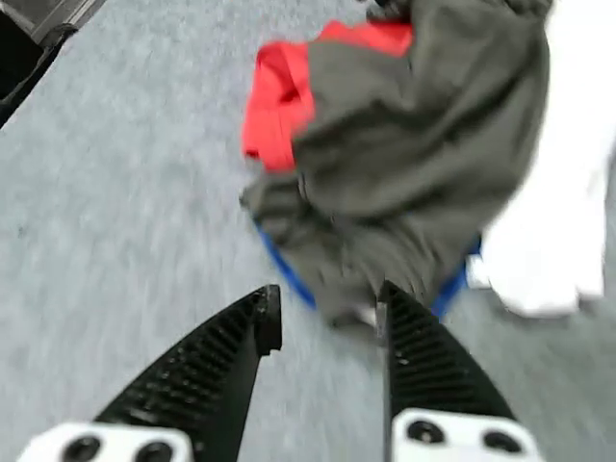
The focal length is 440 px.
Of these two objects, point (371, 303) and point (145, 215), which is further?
point (145, 215)

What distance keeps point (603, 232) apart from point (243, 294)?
0.678 ft

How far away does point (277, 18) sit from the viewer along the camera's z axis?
12.80 inches

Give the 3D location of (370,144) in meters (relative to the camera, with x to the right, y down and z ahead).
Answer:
(0.041, -0.046, 0.248)

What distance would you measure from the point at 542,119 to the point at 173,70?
0.26m

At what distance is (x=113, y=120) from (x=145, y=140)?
0.04 metres

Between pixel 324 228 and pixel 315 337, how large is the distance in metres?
0.07

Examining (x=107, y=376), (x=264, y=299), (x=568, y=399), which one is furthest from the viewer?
(x=107, y=376)

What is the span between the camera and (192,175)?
31.0 centimetres

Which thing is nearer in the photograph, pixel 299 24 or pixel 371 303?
pixel 371 303

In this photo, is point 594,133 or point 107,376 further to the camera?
point 107,376

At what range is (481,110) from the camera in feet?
0.79

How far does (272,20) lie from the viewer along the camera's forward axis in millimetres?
326

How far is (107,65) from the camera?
356mm

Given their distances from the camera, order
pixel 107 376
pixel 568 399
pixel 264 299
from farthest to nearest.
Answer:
1. pixel 107 376
2. pixel 568 399
3. pixel 264 299

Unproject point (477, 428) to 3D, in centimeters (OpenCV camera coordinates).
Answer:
(3.1, 3.5, 7.5)

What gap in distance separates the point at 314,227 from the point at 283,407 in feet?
0.35

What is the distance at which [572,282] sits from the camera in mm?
227

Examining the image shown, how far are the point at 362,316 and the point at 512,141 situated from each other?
0.13 m

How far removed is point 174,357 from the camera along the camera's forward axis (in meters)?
0.10

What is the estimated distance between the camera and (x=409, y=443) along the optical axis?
0.07 meters

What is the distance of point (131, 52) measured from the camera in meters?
0.35

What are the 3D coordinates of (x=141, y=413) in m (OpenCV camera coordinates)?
(-0.029, 0.035, 0.082)
